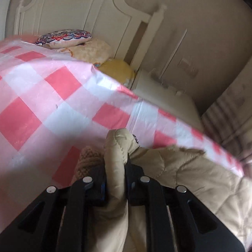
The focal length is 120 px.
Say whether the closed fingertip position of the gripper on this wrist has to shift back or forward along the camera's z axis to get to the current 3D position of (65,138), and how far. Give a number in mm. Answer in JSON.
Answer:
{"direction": "forward", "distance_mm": 24}

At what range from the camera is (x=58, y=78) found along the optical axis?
0.180 metres

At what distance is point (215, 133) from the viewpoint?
26.25 inches

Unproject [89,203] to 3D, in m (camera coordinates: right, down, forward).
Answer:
(-0.023, 0.051, 0.064)

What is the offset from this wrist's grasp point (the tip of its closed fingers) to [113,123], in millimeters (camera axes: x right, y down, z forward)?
(-11, -41, 76)

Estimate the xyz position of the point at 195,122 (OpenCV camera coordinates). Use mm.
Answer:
(445, -23, 672)

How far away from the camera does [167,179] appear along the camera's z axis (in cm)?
16.2

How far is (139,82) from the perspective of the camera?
67.7 centimetres

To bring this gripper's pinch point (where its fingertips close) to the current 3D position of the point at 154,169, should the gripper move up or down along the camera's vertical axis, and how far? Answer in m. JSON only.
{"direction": "down", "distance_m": 0.026}

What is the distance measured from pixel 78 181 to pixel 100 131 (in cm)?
11.9

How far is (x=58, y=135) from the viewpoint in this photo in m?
0.151

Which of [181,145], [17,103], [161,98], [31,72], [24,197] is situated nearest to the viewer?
[24,197]

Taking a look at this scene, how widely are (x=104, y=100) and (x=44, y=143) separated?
13.9 cm

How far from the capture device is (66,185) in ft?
0.381

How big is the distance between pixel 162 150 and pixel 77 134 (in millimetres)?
135

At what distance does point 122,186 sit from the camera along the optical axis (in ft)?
0.265

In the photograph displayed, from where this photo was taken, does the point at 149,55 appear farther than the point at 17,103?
Yes

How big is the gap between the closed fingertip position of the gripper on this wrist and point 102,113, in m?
0.105

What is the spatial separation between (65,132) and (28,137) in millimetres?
57

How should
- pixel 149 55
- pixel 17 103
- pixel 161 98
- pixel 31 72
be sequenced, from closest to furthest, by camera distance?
pixel 17 103
pixel 31 72
pixel 161 98
pixel 149 55

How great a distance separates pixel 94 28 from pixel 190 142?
931 mm

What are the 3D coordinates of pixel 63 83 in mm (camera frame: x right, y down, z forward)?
(-112, -78, 187)

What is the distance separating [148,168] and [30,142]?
17.0 cm

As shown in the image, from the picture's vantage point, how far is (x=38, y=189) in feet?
0.318

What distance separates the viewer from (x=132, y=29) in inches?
24.75

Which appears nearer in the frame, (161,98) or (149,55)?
(161,98)

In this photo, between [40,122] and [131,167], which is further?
[40,122]
